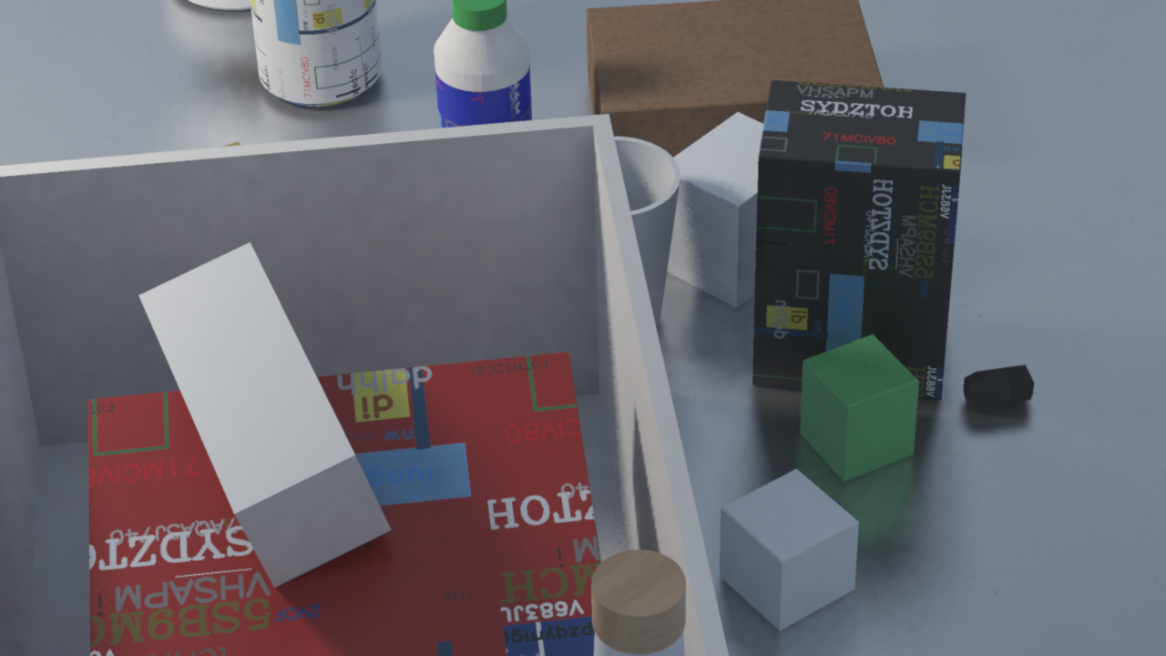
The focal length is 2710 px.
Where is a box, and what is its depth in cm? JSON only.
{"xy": [855, 226], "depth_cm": 131.7}
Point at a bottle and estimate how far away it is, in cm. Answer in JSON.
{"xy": [482, 66], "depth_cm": 147.7}
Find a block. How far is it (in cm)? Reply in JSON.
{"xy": [788, 548], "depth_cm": 123.4}
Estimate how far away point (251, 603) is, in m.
1.117
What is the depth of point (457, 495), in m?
1.152
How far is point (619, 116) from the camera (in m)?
1.499
